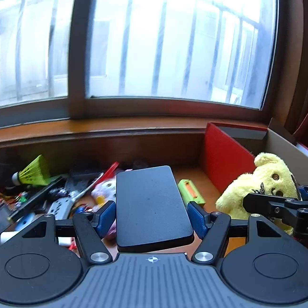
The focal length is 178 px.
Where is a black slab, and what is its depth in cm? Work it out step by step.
Pixel: (152, 204)
Edges: (116, 215), (184, 204)
Apparent size = √((184 − 116)² + (215 − 204)²) = 69 px
Actual size ≈ 5.3 cm
Distance = focal length × actual size ÷ apparent size = 178 × 5.3 ÷ 69 = 13.7 cm
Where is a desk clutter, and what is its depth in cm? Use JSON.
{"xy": [37, 196], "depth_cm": 27.0}
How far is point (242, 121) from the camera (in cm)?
59.1
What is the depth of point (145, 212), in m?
0.130
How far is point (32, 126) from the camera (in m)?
0.353
